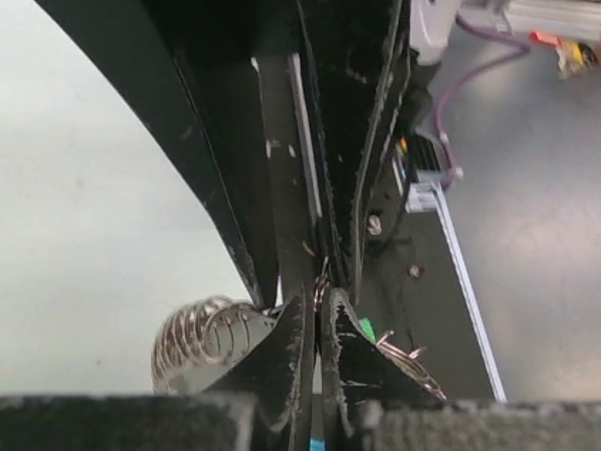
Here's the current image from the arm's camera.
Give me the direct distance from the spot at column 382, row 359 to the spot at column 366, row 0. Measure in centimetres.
It's about 6.6 centimetres.
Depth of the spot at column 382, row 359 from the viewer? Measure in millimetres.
The camera is 95 millimetres from the spot at column 382, row 359.
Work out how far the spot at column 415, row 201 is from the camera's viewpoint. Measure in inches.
I'd estimate 20.7 inches.
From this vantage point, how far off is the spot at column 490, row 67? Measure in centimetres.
Around 68.0 centimetres.
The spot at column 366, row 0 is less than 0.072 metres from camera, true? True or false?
false
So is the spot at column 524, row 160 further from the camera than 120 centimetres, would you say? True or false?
false
